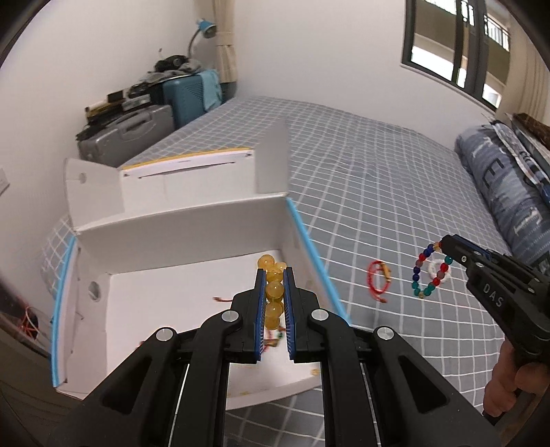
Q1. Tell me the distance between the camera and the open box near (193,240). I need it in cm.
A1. 29.8

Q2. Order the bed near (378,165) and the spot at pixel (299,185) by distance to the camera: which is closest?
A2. spot at pixel (299,185)

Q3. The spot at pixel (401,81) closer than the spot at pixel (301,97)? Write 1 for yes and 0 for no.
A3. 1

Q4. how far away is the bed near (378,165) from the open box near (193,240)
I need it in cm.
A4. 70.2

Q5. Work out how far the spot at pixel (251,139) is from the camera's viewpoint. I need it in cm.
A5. 77.2

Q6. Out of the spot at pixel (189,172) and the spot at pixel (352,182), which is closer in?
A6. spot at pixel (189,172)

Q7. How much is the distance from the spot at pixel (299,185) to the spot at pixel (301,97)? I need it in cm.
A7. 82.9

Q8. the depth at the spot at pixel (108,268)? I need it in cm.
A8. 28.2

